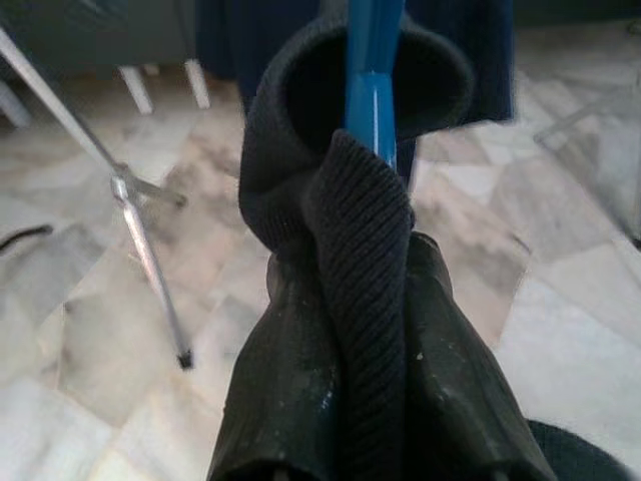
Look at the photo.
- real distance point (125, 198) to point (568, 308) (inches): 35
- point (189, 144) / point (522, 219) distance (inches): 36
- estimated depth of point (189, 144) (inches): 45
